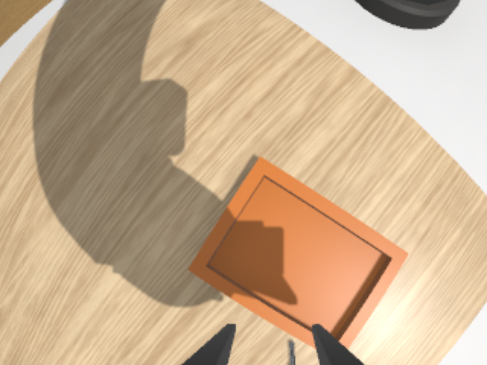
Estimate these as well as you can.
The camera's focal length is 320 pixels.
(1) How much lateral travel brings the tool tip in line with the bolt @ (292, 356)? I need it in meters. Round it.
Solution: right by 0.01 m
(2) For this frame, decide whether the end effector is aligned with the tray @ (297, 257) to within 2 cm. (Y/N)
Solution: N
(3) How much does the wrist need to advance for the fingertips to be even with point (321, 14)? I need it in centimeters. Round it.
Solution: approximately 4 cm
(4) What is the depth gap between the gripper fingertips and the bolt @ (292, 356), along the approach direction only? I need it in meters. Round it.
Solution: approximately 0.02 m
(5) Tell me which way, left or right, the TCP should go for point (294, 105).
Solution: right
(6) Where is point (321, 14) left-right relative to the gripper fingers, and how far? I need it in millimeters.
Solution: right by 31 mm
